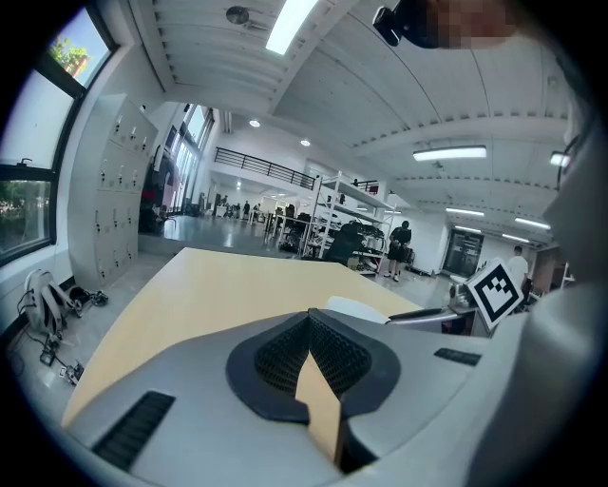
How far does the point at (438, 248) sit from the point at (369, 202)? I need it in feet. 14.3 ft.
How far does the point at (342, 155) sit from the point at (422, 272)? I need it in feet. 18.3 ft.
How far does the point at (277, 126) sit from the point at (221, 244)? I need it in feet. 7.5 ft.
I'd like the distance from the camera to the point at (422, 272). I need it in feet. 16.3 ft.
